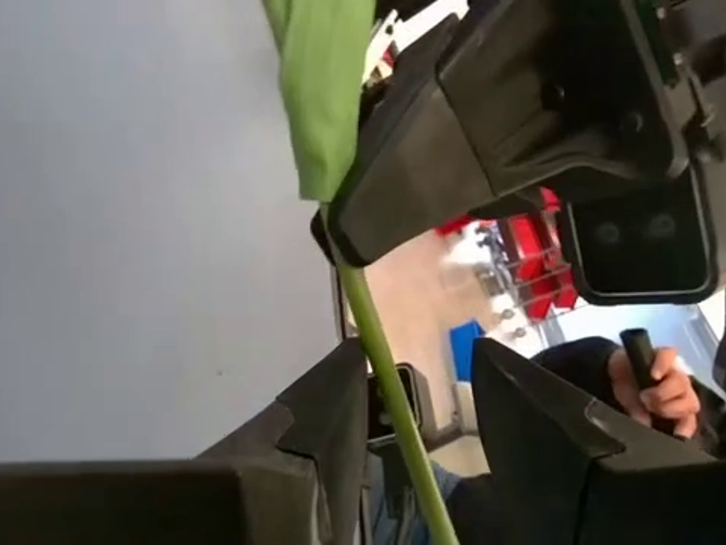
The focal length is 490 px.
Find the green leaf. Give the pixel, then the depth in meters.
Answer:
[321, 84], 0.093 meters

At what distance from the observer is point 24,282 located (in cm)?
17.7

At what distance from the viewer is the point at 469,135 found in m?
0.104

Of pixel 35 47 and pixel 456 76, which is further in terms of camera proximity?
pixel 35 47

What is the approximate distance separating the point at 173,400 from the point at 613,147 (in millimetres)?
191

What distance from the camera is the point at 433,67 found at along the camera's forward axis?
0.102m

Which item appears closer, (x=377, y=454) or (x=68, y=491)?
(x=68, y=491)

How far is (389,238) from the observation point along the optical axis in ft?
0.328

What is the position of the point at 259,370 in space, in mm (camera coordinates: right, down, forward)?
(-56, 53, 267)

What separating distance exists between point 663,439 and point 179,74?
1.084ft

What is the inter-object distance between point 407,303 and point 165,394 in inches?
108.90

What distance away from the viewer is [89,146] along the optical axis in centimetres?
22.8

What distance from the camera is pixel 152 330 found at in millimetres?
217

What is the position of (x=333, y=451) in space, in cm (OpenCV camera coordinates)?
(-0.4, 2.5, 6.7)

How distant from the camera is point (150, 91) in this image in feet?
0.927

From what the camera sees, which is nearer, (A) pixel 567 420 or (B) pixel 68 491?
(B) pixel 68 491

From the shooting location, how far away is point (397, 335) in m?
2.648

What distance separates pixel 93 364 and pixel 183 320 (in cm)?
5.2
